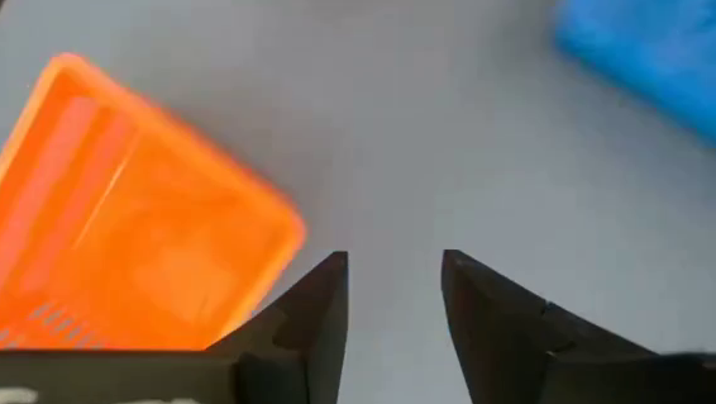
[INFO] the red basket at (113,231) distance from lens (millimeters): 204
